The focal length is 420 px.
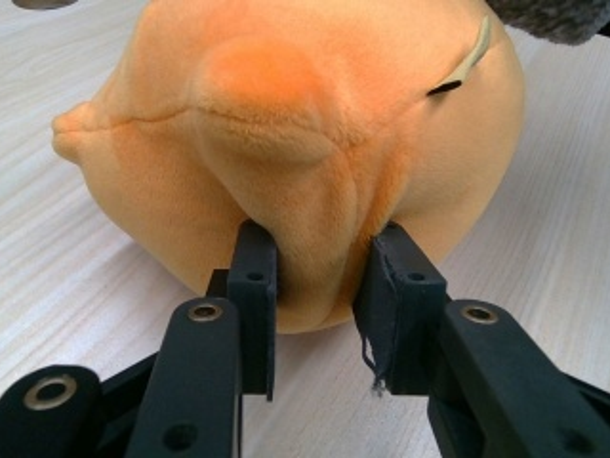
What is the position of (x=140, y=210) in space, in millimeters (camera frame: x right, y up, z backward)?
(-39, 4, -96)

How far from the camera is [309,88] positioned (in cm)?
9.1

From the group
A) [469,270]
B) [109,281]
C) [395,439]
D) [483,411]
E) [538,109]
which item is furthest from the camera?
[538,109]

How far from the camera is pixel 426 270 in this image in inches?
3.04

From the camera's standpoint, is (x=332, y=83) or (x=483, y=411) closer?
(x=483, y=411)

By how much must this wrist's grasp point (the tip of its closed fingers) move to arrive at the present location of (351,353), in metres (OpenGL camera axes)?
(0.013, -0.037, -0.033)

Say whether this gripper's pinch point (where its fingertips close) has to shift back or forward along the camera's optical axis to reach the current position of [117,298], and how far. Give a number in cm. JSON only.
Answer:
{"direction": "forward", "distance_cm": 3.7}

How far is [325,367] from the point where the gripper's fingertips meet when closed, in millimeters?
50

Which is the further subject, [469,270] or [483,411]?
[469,270]

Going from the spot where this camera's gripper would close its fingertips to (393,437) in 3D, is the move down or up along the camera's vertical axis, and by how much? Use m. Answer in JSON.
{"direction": "down", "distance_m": 0.058}

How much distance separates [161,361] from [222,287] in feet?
0.09

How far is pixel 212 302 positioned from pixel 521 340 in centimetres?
4.9

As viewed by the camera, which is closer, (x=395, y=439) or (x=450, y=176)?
(x=450, y=176)

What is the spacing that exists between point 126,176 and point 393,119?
2.54 inches

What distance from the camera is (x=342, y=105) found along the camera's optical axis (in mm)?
96

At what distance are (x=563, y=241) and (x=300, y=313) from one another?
0.505 feet

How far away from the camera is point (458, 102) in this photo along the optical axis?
0.11m

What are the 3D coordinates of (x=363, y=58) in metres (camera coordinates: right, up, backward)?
(0.014, 0.041, -0.099)

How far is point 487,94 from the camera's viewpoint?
11.4 centimetres

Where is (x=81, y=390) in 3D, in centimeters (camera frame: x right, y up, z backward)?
(-3.1, -2.2, -5.5)

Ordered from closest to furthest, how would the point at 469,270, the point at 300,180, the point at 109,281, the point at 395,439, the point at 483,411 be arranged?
the point at 483,411, the point at 300,180, the point at 395,439, the point at 109,281, the point at 469,270

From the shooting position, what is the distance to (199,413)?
4.9cm

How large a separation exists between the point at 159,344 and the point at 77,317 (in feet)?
0.11

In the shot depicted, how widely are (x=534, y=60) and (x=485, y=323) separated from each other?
31.1 centimetres

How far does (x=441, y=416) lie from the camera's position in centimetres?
6.9

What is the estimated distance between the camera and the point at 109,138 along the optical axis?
3.66 inches

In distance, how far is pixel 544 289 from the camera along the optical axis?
0.572 ft
